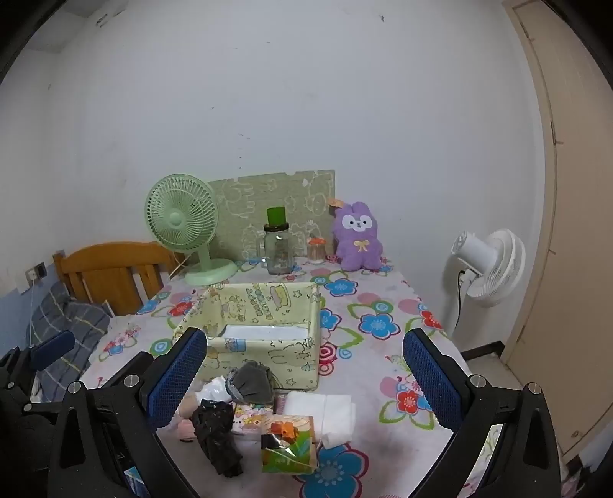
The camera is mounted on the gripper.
Using clock directions with 12 straight ahead, is the white floor fan nearer 3 o'clock or 9 o'clock for someone behind the camera facing the same way? 3 o'clock
Which side edge of the image, right or left, would the white floor fan reach first if pushed sideways along the shortest route out? right
